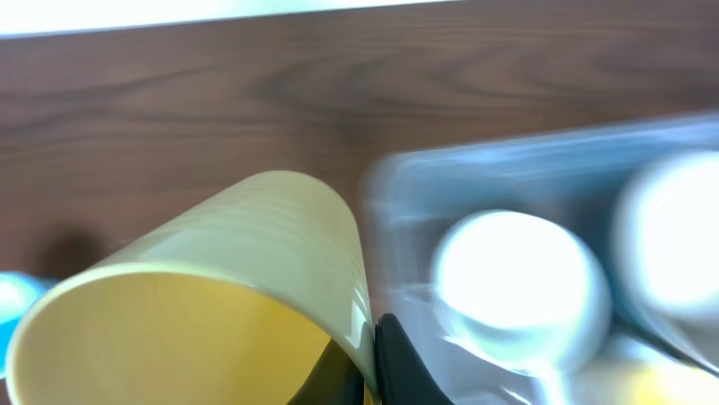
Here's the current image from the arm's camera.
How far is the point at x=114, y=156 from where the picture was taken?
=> 0.39 meters
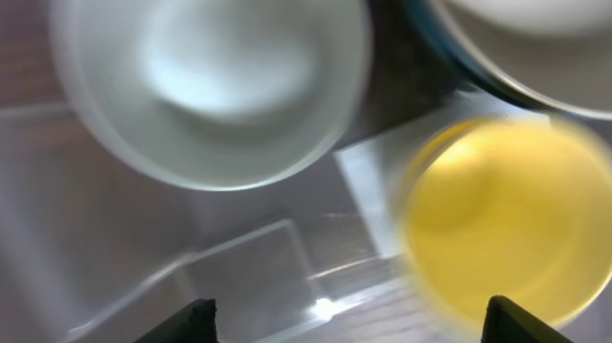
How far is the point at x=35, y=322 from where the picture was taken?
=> 0.26 meters
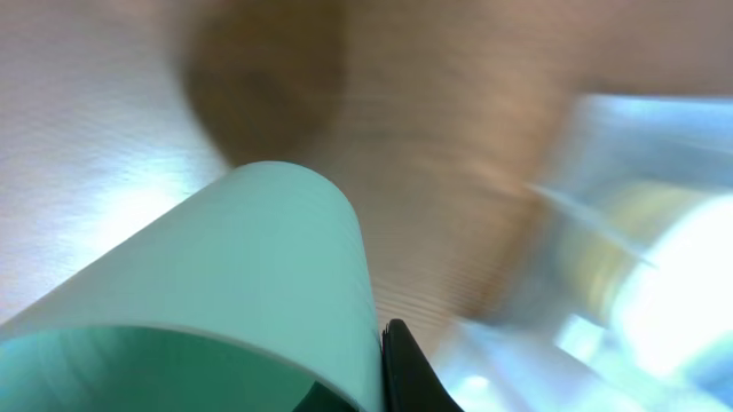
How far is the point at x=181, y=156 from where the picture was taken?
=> 0.17 meters
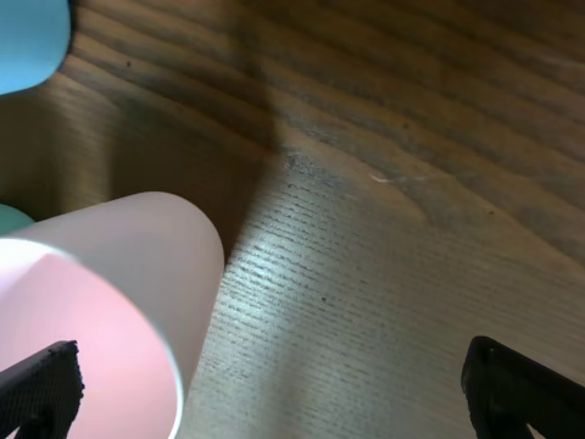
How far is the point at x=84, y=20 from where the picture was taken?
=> 0.15 meters
